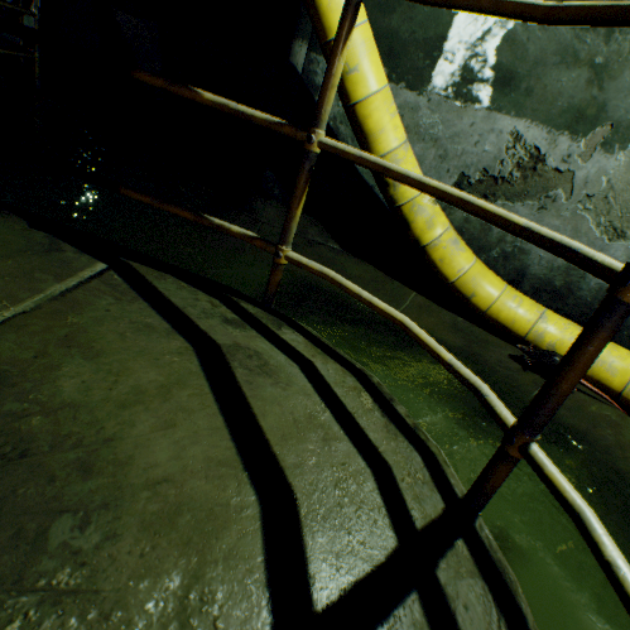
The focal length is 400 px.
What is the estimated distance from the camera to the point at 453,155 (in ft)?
14.0

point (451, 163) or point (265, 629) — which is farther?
point (451, 163)

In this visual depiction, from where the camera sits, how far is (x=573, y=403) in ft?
11.6

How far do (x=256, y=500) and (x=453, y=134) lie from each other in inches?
169

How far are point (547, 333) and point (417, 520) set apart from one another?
338 centimetres

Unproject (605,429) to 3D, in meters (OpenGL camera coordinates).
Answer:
(2.46, -0.98, -3.31)

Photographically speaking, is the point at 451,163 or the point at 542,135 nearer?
the point at 542,135

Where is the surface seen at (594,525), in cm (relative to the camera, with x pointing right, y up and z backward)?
(58, -44, -80)

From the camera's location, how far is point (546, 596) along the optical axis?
2.08 m

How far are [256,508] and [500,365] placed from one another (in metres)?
3.56

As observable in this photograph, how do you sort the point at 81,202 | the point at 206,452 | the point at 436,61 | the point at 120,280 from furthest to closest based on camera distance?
the point at 81,202
the point at 436,61
the point at 120,280
the point at 206,452

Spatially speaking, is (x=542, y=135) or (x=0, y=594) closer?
(x=0, y=594)

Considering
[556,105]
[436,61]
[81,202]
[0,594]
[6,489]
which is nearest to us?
[0,594]

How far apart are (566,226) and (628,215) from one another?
0.49m

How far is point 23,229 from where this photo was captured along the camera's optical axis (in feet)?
5.83

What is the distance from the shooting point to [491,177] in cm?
419

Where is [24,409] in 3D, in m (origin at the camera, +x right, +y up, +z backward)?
(-0.69, -0.23, -0.98)

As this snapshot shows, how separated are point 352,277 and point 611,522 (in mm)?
3112

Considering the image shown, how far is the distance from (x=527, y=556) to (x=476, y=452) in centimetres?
81

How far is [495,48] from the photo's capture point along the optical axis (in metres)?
3.84

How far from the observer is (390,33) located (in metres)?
4.04

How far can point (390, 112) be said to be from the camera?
3534 millimetres

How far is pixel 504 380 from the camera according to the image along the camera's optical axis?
3753mm
